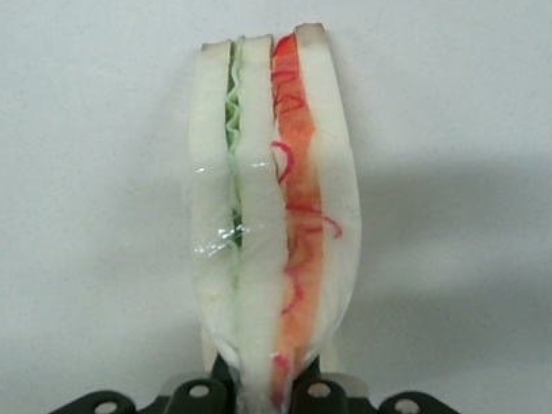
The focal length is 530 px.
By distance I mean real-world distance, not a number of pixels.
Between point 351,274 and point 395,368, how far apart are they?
10.1 cm

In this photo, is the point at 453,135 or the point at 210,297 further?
the point at 453,135

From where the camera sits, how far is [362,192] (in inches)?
8.22

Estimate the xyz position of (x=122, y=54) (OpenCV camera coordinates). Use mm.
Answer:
(-58, -58, 201)

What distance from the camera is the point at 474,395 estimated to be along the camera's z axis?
0.225 m

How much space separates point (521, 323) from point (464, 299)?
28 millimetres

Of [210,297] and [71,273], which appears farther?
[71,273]

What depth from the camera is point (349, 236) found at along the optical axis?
143mm

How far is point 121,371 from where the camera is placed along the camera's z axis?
0.739ft

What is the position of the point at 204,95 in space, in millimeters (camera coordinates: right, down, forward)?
(-23, -37, 173)

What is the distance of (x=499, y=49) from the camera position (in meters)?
0.197

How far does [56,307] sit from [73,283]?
0.013 m

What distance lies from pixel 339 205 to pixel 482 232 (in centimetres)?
9.5

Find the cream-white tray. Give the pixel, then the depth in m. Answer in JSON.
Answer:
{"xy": [528, 121], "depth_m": 0.202}

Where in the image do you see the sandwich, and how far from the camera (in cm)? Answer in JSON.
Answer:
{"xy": [273, 216], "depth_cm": 14.4}

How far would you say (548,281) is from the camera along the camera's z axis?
0.215m

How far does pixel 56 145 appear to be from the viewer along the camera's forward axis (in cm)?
20.8

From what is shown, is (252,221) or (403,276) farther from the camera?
(403,276)

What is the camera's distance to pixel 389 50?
0.198m
